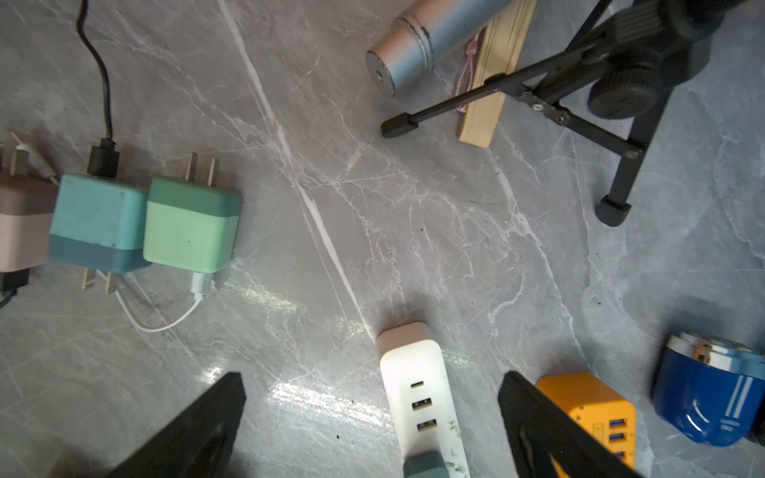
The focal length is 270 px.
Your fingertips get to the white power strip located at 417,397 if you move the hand 27 mm right, 73 mm down and 45 mm forward.
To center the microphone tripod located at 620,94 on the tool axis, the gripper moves 97 mm right and 87 mm up.
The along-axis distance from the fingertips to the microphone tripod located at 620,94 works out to 54 mm.
